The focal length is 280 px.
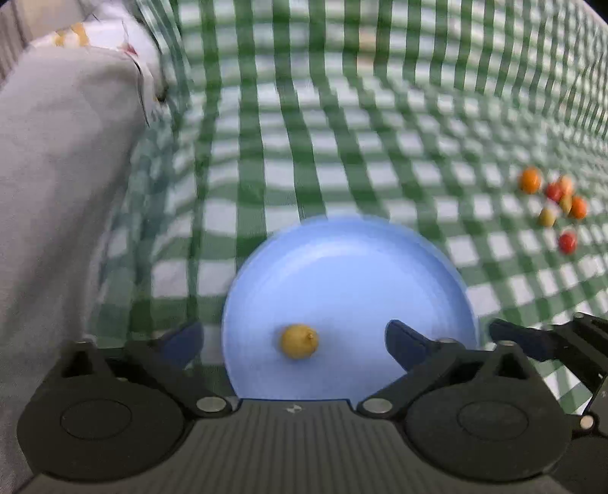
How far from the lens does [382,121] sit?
1.184 feet

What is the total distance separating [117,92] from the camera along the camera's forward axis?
0.25 m

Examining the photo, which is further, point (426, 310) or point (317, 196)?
point (317, 196)

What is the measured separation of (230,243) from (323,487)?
221 millimetres

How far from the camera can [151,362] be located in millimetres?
75

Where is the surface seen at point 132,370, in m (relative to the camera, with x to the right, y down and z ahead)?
(-0.054, 0.038, 0.076)

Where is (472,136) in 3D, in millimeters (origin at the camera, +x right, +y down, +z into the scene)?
(284, -190, 364)

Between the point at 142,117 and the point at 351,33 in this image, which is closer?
the point at 142,117

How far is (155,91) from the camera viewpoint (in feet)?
1.10

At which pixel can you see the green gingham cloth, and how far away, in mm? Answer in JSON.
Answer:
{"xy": [342, 125], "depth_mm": 352}

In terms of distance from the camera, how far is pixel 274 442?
0.05 metres

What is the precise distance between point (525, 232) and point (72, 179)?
0.50 metres

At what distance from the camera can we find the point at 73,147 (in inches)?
7.32

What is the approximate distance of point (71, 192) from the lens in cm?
18.7

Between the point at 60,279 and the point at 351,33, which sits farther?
the point at 351,33

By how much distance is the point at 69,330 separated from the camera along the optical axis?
6.86 inches

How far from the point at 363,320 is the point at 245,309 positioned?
9.2cm

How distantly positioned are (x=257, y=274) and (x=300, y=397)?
0.321 ft

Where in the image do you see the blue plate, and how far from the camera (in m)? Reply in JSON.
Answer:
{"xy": [448, 266], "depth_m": 0.217}
